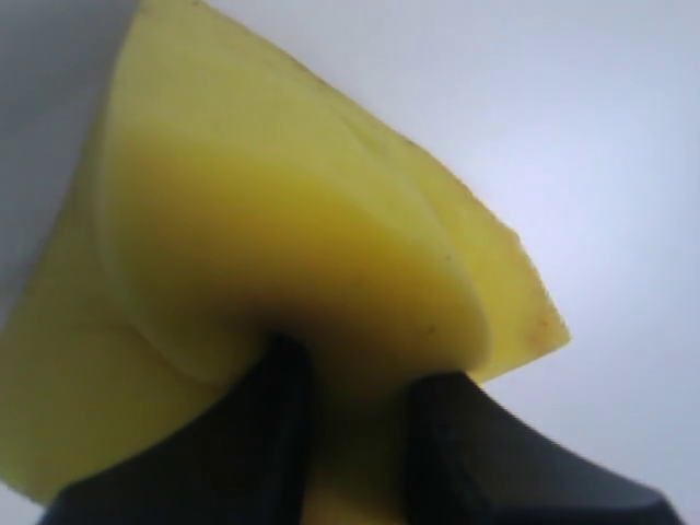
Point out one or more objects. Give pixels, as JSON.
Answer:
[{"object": "sponge", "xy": [275, 242]}]

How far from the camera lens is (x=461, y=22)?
0.423 feet

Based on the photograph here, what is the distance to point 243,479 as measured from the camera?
0.06m

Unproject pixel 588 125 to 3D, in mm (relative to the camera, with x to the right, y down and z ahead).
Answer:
(63, -30, 141)

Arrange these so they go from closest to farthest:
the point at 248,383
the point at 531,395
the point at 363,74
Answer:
1. the point at 248,383
2. the point at 363,74
3. the point at 531,395

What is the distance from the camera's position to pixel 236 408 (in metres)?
0.08

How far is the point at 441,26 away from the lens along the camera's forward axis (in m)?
0.13

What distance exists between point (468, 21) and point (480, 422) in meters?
0.09

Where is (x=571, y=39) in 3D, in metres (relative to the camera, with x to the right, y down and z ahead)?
(0.054, -0.049, 0.132)

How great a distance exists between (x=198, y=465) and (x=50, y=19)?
102mm

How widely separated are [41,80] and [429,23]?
88 mm

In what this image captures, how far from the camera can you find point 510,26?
13.1cm

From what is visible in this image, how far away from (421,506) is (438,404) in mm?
22

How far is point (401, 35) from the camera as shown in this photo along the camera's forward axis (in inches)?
5.02

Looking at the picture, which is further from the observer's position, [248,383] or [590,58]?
[590,58]

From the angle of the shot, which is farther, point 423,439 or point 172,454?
point 423,439

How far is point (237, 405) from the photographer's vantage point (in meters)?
0.08

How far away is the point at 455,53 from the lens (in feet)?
0.43
